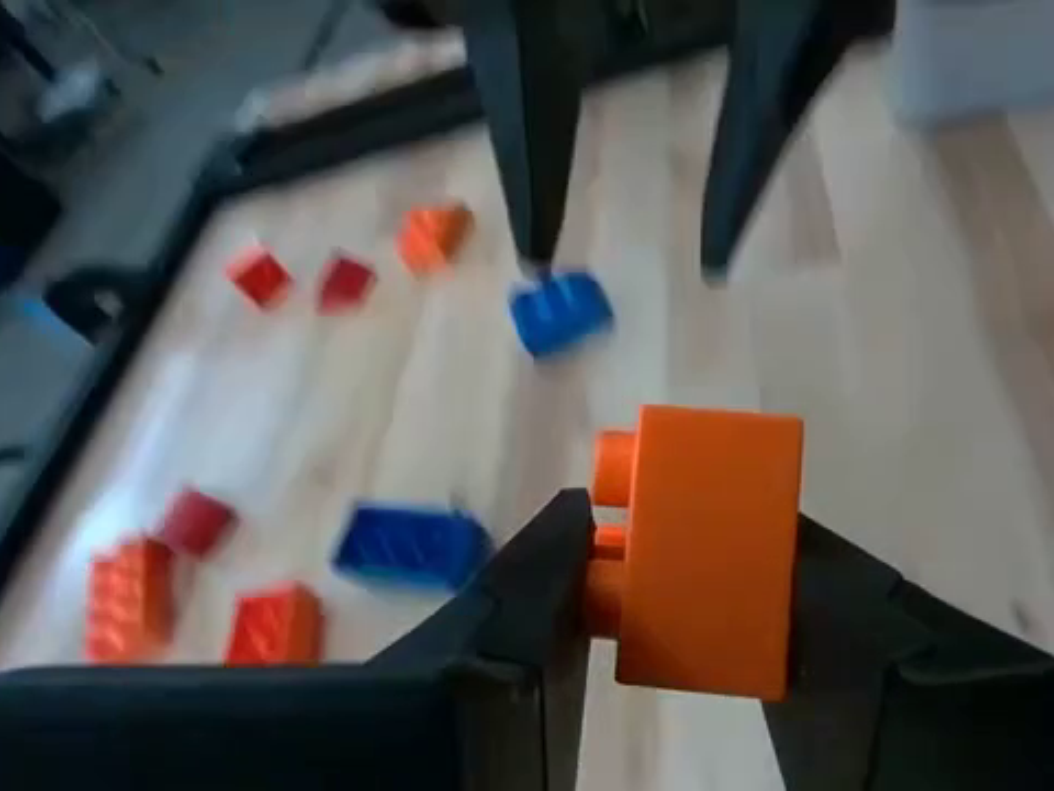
Splitting the image with a vertical line between the short orange block at <130, 578> and the orange brick at <710, 491>, is the orange brick at <710, 491> in the left or right part?
right
To find the short orange block at <130, 578> in the image after spotting the orange brick at <710, 491>, should I look left or right?
left
If the orange brick at <710, 491> is ranked as less distant from the camera than the short orange block at <130, 578>, is that ranking correct or wrong?
correct
Leaving out the nearer of the orange brick at <710, 491> and the red block at <198, 519> to the camera, is the orange brick at <710, 491> the one left?
no
